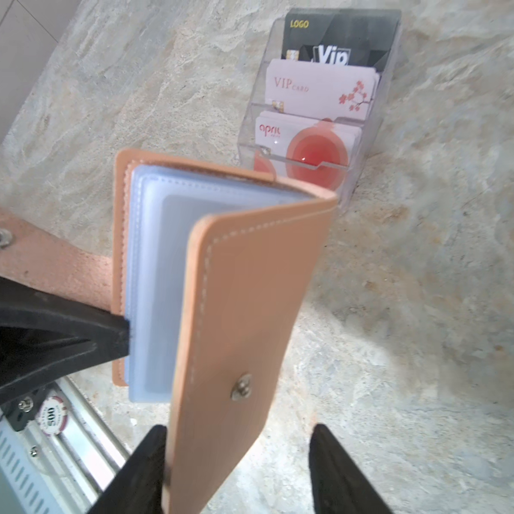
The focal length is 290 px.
Report the credit cards near (318, 93)'s offset above or below the gripper's aim line in the gripper's own frame.
Up 4 inches.
The credit cards near (318, 93), left of the hand or right of it?
Right.
Relative to the gripper, how far over to the left or right is the blue-grey sleeves near (157, 275)?
Left 1 inch.
Determine the axial distance between the fingertips and the credit cards near (318, 93).
~8 inches.
